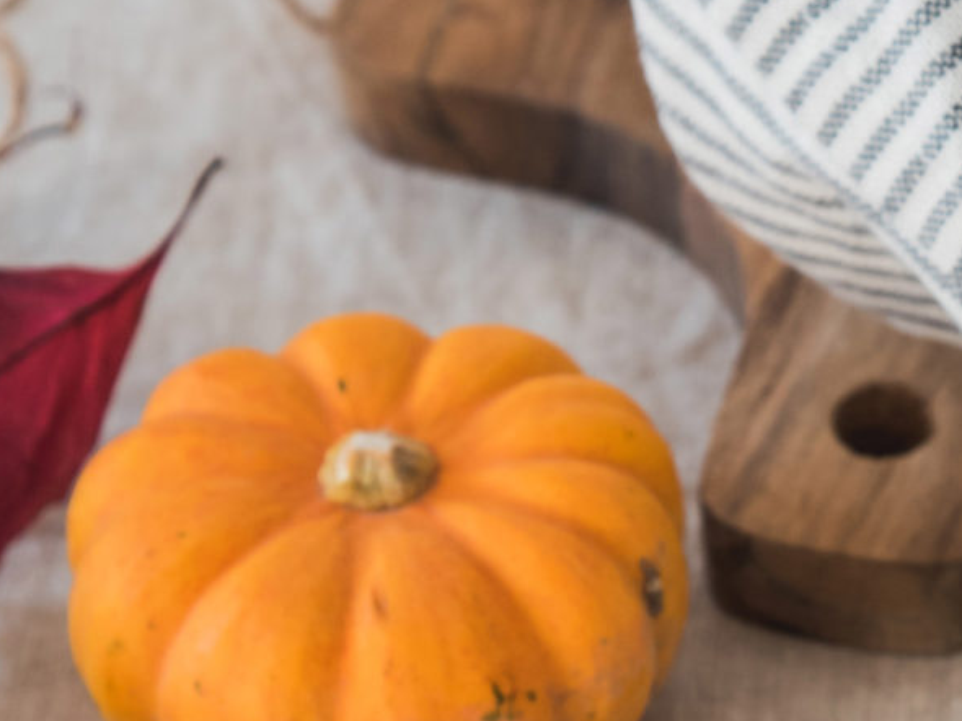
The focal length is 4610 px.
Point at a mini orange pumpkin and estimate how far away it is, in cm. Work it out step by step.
Location: (377, 581)
Edge pixels: (69, 610), (682, 552)
Size in pixels = sqrt((682 - 69)^2 + (610 - 552)^2) = 616 px
True size: about 8.3 cm
Depth = focal length * true size / size in pixels = 4610 * 8.3 / 616 = 62.1 cm
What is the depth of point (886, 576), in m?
0.652
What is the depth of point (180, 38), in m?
0.769
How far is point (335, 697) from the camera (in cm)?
61.1
